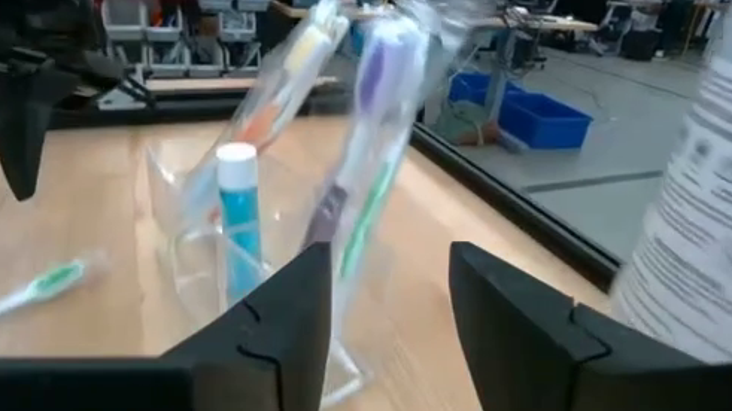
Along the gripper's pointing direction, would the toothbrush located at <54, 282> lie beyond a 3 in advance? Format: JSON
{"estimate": true}
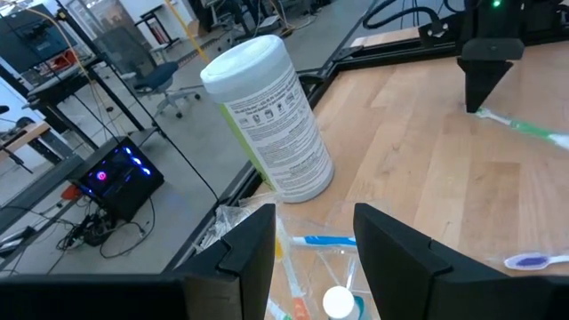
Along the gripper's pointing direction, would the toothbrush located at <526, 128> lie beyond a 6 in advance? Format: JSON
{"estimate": true}
